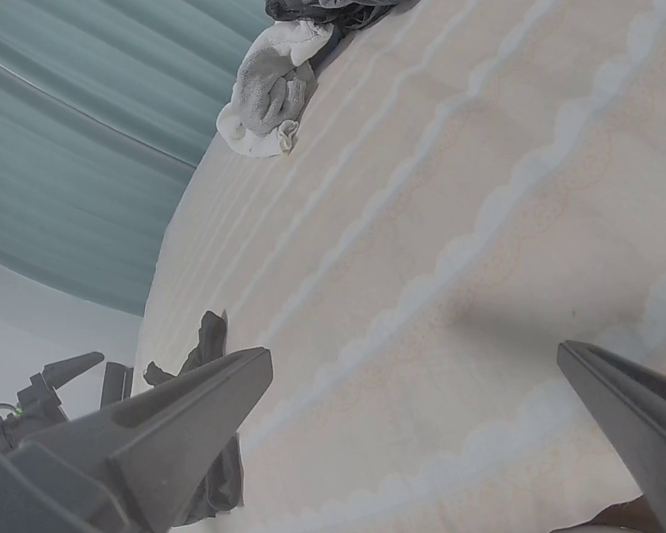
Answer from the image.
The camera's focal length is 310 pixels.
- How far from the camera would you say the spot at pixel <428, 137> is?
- Approximately 18.0 centimetres.
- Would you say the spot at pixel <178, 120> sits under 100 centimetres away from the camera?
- No.
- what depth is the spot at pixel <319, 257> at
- That's 25.1 centimetres.
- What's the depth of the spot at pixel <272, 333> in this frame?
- 28.7 centimetres, roughly.
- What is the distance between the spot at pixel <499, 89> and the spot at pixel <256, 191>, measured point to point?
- About 37.2 centimetres.
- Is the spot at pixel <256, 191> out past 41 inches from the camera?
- No.
